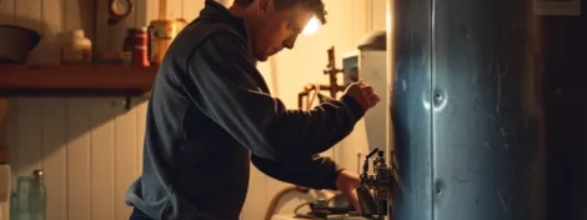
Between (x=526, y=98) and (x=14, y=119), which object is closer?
(x=526, y=98)

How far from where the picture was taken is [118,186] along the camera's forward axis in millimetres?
3449

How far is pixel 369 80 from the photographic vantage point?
3.07 metres

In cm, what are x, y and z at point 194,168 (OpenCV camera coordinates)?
(-21, 12, 181)

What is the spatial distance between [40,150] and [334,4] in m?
1.39

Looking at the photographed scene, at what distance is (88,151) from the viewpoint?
11.2ft

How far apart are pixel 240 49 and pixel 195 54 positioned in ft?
0.32

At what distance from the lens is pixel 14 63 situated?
10.2ft

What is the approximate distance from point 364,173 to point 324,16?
0.39m

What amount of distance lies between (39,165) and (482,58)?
2.20 meters

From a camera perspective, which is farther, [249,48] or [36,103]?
[36,103]

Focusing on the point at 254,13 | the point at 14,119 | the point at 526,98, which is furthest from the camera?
the point at 14,119

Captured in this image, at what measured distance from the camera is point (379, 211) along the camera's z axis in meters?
1.98

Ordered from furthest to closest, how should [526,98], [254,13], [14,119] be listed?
[14,119] → [254,13] → [526,98]

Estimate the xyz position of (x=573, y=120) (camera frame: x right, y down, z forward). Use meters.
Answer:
(0.56, 0.02, 1.68)

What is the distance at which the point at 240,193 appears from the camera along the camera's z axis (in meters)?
1.89

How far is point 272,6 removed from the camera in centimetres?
197

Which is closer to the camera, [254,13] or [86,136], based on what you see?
[254,13]

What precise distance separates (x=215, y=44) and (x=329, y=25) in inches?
78.3

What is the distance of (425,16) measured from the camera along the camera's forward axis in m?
1.77

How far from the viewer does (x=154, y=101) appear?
1918 millimetres

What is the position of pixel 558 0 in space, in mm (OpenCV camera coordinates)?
(526, -217, 1683)

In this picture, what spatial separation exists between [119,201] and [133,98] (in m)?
0.42
